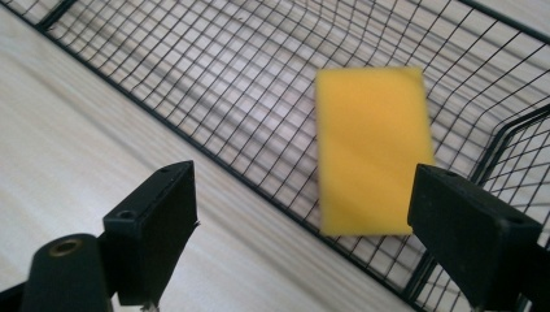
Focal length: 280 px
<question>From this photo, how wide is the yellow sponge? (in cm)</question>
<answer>around 7.0cm</answer>
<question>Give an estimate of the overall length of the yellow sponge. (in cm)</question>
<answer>around 10.7cm</answer>
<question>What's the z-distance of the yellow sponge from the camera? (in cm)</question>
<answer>around 17.4cm</answer>
